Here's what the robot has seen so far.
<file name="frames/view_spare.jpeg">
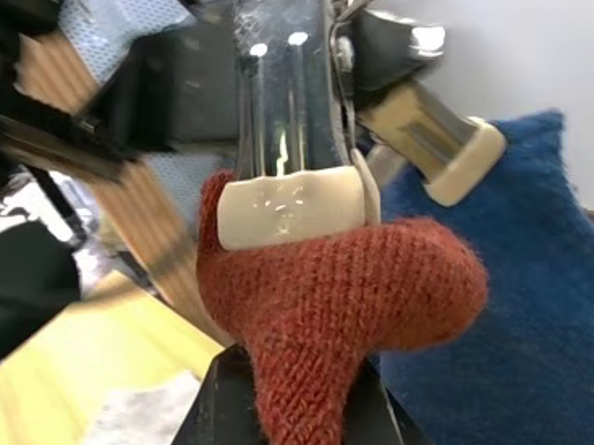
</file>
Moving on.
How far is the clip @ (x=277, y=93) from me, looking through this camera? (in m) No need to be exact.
Approximately 0.10 m.
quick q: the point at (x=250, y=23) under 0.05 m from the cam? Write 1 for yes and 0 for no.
0
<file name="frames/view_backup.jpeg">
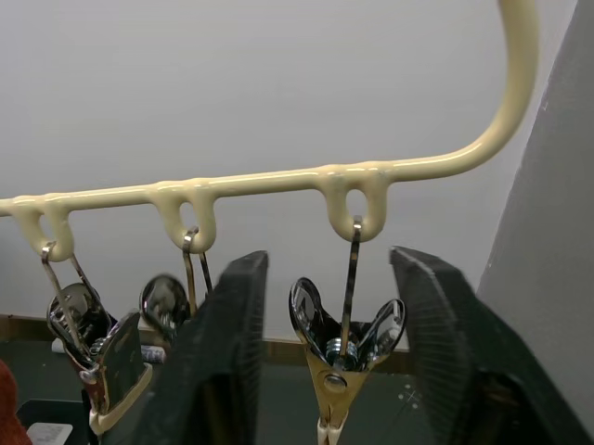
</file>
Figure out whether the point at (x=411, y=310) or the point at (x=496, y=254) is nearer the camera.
The point at (x=411, y=310).
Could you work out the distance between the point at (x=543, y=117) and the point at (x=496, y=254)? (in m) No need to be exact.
Approximately 0.34 m.
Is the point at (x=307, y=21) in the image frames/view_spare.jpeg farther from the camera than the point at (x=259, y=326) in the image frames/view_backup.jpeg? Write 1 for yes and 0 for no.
1
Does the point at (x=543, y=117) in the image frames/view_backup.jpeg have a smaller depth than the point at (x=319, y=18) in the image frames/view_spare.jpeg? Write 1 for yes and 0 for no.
0
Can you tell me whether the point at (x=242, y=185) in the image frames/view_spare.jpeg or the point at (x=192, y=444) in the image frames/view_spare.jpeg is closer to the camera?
The point at (x=192, y=444) in the image frames/view_spare.jpeg.
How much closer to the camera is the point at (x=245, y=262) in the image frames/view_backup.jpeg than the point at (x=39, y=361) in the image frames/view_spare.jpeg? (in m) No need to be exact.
0.44 m.
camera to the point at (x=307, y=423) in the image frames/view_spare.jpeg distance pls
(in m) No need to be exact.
Approximately 0.06 m.
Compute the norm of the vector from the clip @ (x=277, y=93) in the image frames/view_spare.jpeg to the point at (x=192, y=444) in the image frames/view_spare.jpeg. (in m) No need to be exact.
Approximately 0.05 m.
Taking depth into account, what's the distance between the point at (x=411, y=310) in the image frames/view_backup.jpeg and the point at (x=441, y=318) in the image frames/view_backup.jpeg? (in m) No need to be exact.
Approximately 0.02 m.
